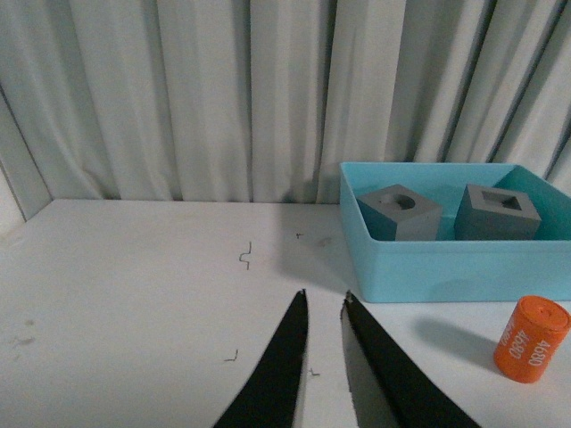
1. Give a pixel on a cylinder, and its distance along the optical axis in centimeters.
<533, 339>, 33.9 centimeters
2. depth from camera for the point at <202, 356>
It's 39.4 centimeters away.
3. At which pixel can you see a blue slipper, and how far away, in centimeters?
I can't find the blue slipper in this picture.
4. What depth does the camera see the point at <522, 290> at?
Roughly 45.4 centimeters.
